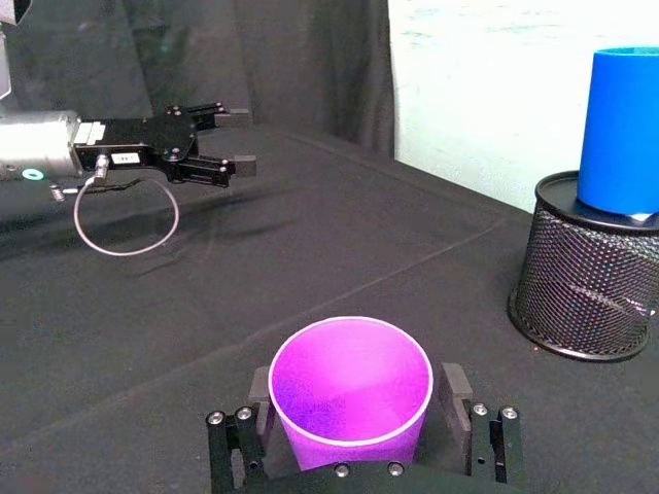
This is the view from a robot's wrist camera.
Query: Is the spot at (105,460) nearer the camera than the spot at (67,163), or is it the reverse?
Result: Looks like the spot at (105,460).
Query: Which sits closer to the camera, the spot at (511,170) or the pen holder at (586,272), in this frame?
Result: Going with the pen holder at (586,272).
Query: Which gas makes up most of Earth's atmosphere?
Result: Nitrogen
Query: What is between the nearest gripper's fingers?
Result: A purple cup
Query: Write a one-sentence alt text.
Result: A gripper has a purple cup between its fingers, with another robot gripper at left and a blue cup on an upturned black mesh holder at right.
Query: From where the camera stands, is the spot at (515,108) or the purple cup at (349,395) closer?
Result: It's the purple cup at (349,395).
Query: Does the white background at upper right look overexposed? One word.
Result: Yes
